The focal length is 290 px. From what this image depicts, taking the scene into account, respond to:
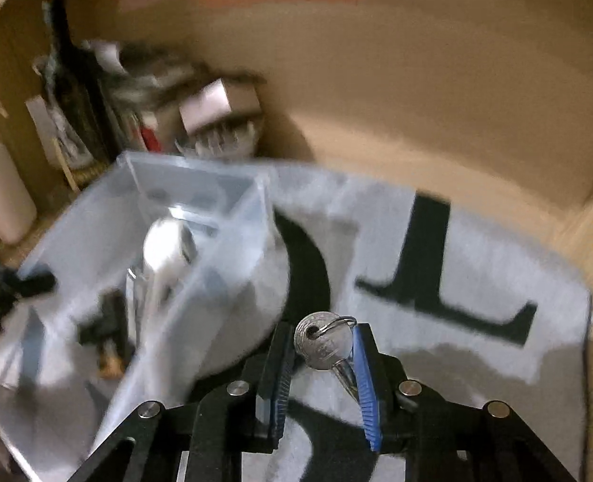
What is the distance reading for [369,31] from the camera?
0.25 meters

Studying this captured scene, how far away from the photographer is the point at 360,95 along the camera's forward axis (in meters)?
0.31

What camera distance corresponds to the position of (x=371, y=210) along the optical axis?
0.30m

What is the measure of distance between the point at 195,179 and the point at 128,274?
4.35 inches

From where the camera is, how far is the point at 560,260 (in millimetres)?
227

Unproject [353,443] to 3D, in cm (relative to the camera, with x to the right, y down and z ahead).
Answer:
(3.5, 13.3, 15.7)

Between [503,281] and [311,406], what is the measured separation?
0.707ft

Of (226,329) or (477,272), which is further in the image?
(477,272)

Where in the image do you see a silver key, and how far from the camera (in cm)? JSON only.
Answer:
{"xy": [323, 344], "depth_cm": 12.5}

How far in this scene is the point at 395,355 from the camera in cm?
20.0

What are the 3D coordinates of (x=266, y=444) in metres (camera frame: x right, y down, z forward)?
(-0.009, 0.054, 0.065)

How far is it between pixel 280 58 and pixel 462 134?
236 millimetres

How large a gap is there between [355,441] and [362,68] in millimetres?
354

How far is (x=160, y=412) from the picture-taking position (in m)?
0.07

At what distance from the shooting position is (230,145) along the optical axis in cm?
33.1

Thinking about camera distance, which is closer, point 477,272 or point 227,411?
point 227,411

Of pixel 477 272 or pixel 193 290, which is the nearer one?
pixel 193 290

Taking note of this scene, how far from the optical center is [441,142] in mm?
300
